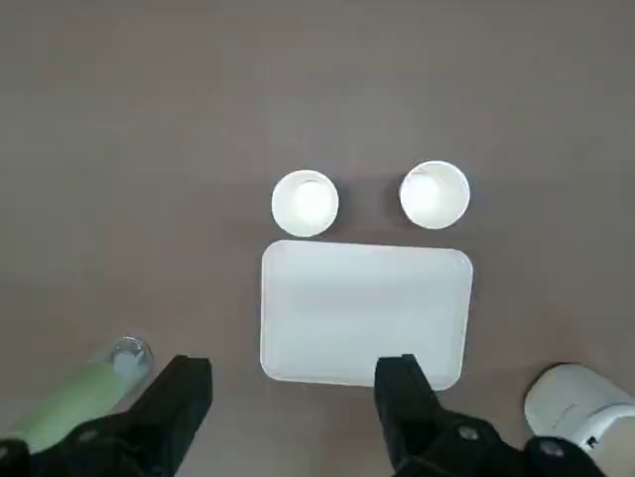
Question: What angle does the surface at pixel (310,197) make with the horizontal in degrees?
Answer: 6

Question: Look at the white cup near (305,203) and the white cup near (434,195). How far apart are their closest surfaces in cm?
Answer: 9

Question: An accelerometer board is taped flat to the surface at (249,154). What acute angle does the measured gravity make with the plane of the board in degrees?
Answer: 90

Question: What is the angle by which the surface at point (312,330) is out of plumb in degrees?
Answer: 90

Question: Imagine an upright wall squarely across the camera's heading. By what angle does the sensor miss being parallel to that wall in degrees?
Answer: 81

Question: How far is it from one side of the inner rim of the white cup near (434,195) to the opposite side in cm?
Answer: 7

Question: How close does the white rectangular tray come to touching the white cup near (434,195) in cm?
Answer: 4

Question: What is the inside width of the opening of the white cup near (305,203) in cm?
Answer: 7

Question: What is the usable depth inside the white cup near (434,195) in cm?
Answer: 10

